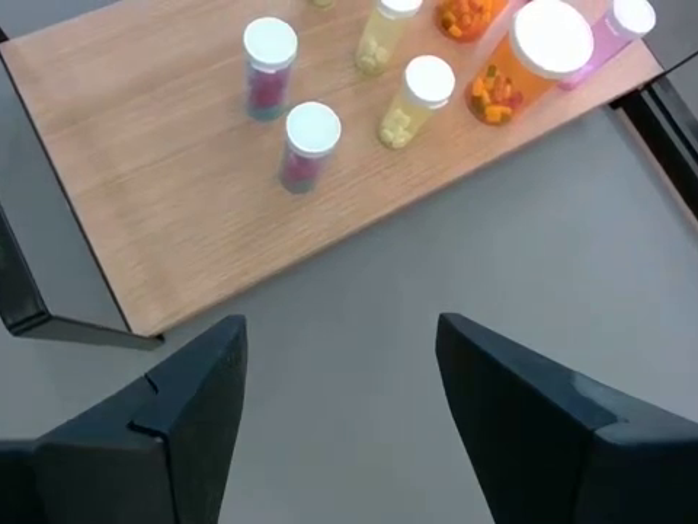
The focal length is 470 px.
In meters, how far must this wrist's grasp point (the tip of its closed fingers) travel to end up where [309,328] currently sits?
0.203

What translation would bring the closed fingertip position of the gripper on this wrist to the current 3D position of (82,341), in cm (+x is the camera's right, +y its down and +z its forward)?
(-9.5, 1.0, 5.0)

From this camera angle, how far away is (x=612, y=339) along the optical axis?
1.169ft

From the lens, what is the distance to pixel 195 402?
66 mm

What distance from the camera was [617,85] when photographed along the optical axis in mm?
349

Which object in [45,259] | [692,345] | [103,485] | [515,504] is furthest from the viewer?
[692,345]

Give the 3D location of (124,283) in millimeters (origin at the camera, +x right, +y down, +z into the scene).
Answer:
(-121, 11, 246)

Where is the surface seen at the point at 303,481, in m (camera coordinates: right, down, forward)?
(-0.028, 0.134, 0.288)

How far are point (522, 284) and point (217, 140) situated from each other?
232 mm

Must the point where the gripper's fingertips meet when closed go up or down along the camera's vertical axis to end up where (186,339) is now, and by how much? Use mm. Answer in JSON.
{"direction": "down", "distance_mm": 30}

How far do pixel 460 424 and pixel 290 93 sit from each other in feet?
0.795

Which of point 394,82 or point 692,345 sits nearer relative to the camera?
point 394,82

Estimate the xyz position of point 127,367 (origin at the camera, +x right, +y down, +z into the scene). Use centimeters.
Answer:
(-13.6, 6.5, 27.9)

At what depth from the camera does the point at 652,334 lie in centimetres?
36.5

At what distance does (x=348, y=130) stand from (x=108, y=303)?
0.184 meters

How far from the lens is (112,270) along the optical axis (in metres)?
0.246

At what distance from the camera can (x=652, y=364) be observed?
359 millimetres

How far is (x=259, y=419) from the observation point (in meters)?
0.290

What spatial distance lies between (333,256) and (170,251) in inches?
4.40

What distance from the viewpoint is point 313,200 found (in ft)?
0.917

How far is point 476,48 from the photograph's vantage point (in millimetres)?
329

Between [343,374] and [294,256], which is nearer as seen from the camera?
[294,256]

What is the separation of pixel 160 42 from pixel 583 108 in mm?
282

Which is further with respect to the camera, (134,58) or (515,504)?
(134,58)

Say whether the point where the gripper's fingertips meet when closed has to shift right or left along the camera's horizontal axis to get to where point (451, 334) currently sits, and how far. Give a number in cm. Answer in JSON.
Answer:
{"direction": "right", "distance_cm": 2.2}

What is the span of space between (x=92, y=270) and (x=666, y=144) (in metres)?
0.434

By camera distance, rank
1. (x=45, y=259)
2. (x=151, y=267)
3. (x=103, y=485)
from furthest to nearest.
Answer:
(x=45, y=259)
(x=151, y=267)
(x=103, y=485)
